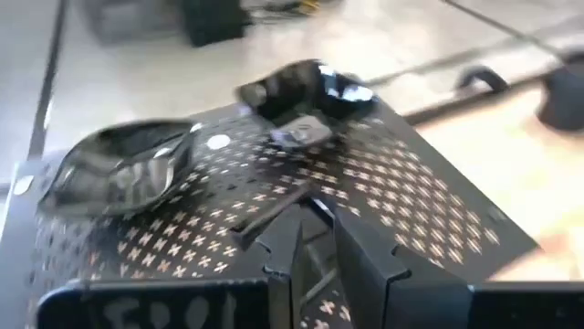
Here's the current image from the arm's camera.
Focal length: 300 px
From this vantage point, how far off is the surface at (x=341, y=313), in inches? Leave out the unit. 6.4
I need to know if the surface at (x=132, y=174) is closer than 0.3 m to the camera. Yes
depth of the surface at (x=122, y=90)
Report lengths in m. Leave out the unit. 2.006
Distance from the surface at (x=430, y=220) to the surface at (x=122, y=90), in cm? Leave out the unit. 227.8
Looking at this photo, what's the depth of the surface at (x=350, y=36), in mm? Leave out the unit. 2585
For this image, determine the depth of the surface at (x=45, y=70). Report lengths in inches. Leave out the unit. 85.0
